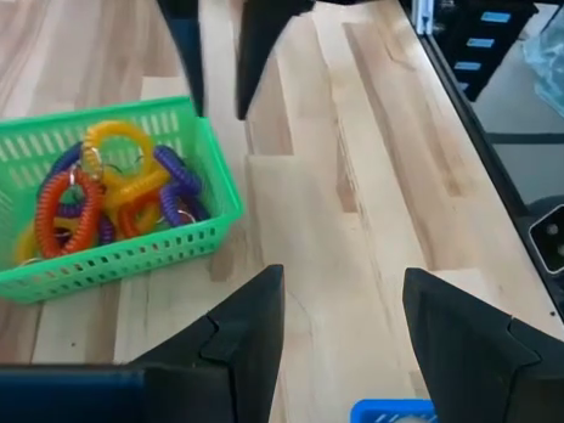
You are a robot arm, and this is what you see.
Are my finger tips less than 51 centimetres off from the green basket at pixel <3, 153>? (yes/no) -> Yes.
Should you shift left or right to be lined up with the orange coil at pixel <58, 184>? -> Left.
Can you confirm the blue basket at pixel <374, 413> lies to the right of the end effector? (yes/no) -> Yes.
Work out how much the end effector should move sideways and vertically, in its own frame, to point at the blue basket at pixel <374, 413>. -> Right by 2.1 centimetres / down by 9.5 centimetres.
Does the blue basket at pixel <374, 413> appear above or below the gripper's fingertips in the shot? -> Below.
